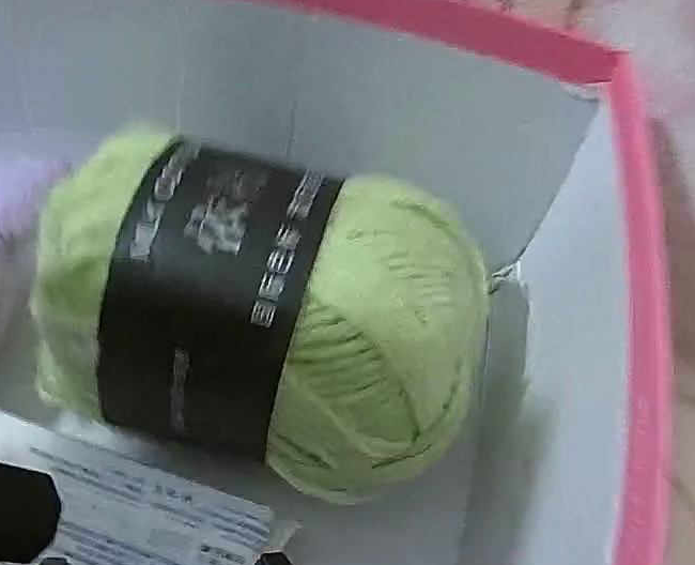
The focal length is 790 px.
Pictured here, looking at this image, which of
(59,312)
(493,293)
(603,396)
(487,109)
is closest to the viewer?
(603,396)

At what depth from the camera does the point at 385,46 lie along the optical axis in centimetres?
20.0

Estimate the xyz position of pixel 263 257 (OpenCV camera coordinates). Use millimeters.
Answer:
(-18, -6, 175)

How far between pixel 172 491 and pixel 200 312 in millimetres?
49

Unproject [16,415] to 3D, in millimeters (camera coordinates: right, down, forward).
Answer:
(-91, 36, 205)

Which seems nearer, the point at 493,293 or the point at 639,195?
the point at 639,195

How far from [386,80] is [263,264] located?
0.067 m

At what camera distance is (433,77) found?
20.4 cm

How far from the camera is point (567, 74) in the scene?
0.195m

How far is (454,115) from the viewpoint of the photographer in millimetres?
212

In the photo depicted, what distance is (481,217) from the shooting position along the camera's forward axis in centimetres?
24.1

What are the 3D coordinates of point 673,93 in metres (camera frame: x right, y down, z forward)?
(0.093, -0.054, 0.207)

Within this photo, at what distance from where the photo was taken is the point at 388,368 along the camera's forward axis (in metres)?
0.179

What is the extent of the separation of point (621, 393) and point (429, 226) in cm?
6.5

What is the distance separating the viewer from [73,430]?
0.208m

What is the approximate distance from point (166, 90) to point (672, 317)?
0.174 m

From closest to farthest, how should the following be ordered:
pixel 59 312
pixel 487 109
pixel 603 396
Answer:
pixel 603 396, pixel 59 312, pixel 487 109

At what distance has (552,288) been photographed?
0.210 metres

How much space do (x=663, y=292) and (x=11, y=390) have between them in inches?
6.70

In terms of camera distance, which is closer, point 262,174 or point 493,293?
point 262,174

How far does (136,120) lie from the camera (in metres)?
0.234

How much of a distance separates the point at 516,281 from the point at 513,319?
0.043 ft
